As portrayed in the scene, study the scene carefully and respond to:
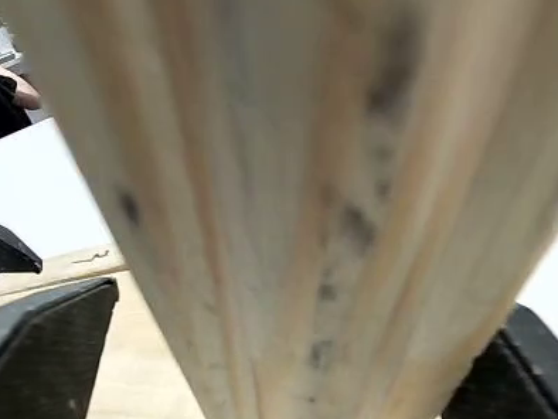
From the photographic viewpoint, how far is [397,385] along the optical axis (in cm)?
6.6

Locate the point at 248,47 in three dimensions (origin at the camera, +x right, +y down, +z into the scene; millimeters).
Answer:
(-3, -14, 40)

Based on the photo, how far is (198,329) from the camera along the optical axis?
6.0cm

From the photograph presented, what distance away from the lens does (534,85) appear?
0.041m

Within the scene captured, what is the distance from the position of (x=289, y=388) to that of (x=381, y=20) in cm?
5.1

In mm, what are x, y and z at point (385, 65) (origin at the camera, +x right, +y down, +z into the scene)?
(9, -12, 40)

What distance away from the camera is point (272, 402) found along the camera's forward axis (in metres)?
0.066

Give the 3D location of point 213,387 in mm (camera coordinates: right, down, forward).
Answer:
(-11, 29, 66)

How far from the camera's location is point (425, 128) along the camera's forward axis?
0.043 meters

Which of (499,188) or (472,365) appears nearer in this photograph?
(499,188)

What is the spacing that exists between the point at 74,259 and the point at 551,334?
253mm

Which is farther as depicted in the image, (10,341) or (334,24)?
(10,341)

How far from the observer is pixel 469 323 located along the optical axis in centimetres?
6.0

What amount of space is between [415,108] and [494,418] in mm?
50

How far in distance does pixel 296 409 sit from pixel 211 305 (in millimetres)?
25

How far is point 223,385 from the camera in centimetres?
6.6

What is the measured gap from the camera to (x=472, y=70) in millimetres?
40

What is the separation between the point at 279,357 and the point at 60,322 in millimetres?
40

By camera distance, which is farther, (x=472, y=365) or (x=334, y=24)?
(x=472, y=365)

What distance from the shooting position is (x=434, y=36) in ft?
0.128

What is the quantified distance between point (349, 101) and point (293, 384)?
43mm
